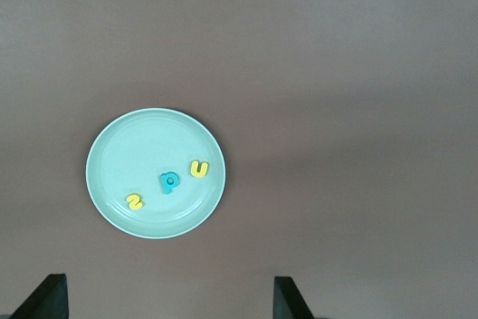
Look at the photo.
> Tell me the sideways offset of the green plate at (x=149, y=146) relative to the end effector. [cm] Format: JSON Use signs: + is right.
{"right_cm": -5.4}
> Please tell me how far I should go up or down in the gripper frame to center on the green plate at (x=149, y=146). [cm] Format: JSON Count up as positive.
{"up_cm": 3.4}
> Compute the distance along the gripper's forward axis from the finger tips to the green plate at (x=149, y=146). [cm] Format: JSON
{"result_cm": 35.1}
